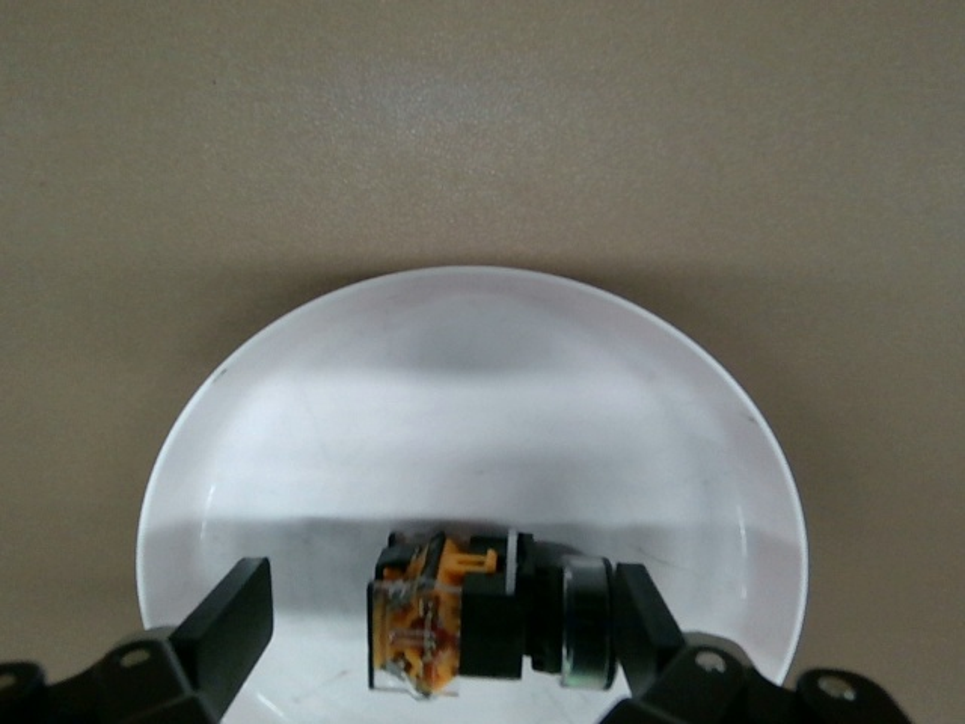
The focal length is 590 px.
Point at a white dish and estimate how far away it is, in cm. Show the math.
Location: (510, 398)
Edge pixels: (147, 495), (796, 495)
Size in the image = 796 - 147 = 649 px
Physical size ~ 17.1 cm
Depth = focal length * physical size / size in the image = 590 * 17.1 / 649 = 15.5 cm
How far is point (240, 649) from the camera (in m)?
0.131
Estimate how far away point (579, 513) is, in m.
0.177
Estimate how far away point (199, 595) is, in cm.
17.6
